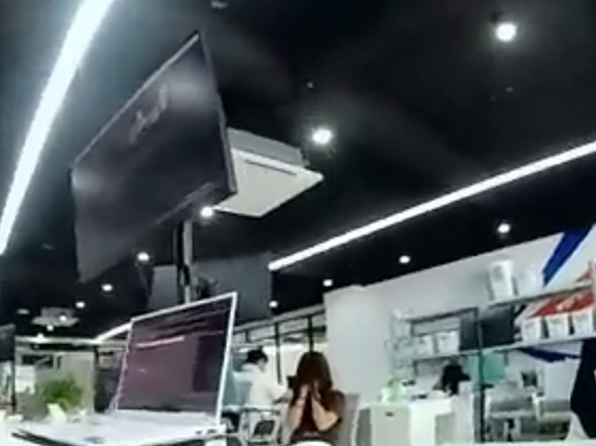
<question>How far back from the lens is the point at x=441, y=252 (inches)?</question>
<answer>226.1 inches.</answer>
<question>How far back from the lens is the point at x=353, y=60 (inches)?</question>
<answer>117.4 inches.</answer>
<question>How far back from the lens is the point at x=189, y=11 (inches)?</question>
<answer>97.2 inches.</answer>
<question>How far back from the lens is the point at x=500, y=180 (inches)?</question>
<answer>145.4 inches.</answer>
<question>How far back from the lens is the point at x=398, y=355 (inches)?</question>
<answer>217.0 inches.</answer>
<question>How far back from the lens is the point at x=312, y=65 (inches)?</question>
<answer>118.2 inches.</answer>
